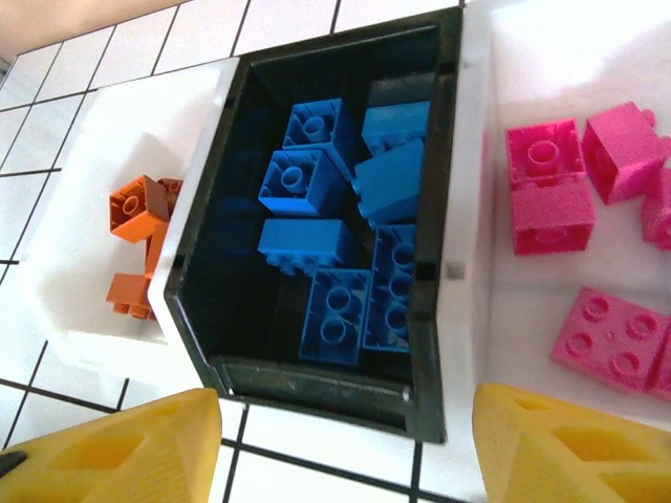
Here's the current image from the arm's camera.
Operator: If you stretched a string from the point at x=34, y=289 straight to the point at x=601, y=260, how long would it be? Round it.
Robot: 30 centimeters
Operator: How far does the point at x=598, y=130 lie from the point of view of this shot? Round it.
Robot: 18 centimeters
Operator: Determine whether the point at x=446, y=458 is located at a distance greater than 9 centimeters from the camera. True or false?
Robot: true
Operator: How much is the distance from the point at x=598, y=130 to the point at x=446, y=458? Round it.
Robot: 16 centimeters
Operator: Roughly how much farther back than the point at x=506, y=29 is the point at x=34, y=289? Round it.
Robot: 7 centimeters
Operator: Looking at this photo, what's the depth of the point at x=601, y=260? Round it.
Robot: 19 centimeters
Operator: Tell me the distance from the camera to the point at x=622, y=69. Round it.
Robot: 18 centimeters
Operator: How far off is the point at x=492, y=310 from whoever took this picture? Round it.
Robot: 20 centimeters
